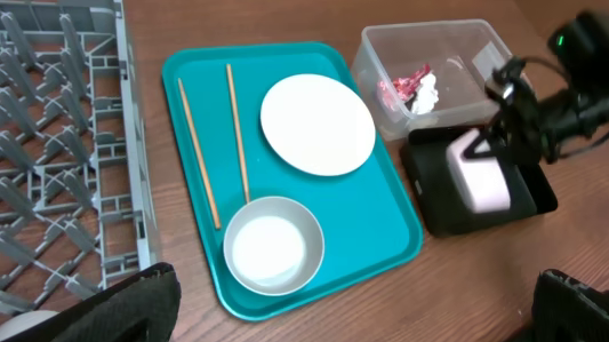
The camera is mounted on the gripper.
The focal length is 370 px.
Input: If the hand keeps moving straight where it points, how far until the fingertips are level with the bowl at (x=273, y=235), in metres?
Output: 0.32 metres
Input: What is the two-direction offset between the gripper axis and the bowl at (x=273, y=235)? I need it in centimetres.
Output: left: 11 centimetres and down: 24 centimetres
